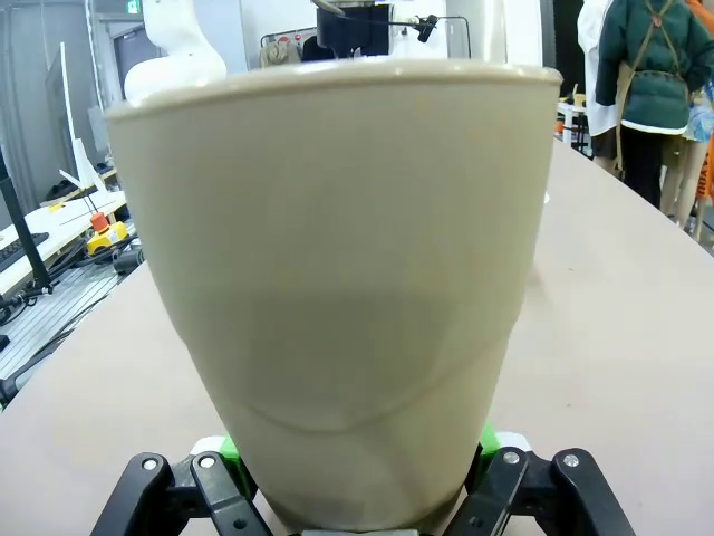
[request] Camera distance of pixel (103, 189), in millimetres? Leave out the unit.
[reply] 1055
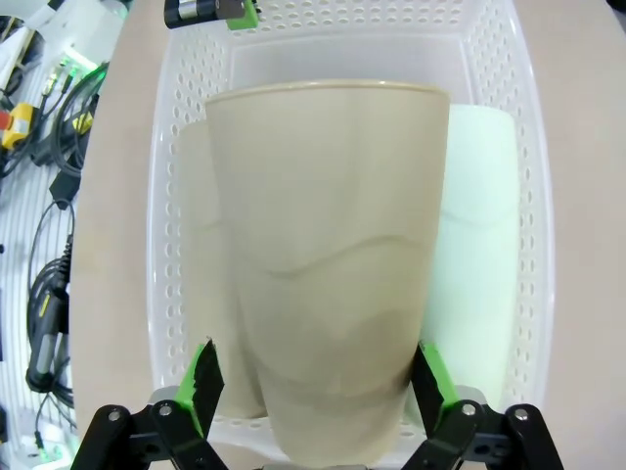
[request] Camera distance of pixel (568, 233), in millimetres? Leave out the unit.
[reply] 215
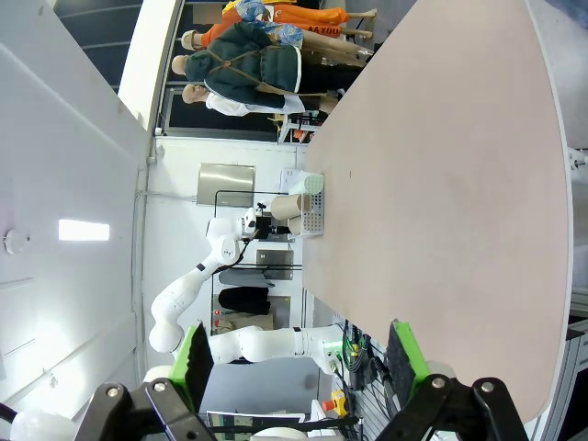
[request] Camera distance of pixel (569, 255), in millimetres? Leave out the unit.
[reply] 222
